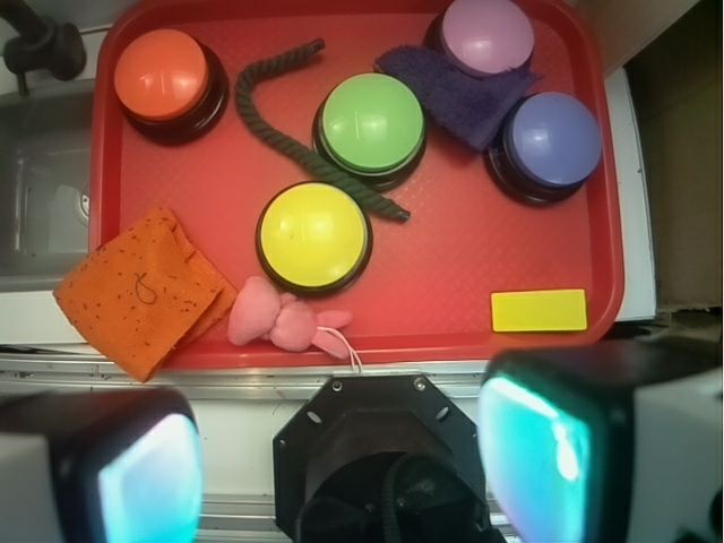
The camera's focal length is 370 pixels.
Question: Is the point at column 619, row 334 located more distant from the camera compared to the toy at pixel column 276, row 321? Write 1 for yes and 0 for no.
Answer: 1

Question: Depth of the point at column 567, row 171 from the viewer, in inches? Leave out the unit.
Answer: 10.4

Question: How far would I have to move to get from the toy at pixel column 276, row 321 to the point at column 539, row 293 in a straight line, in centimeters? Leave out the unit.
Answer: 19.6

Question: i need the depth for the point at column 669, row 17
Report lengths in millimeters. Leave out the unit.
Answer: 222

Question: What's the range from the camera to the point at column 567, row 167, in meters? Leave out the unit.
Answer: 0.263

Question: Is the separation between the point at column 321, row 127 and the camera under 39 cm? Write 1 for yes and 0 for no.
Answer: 1

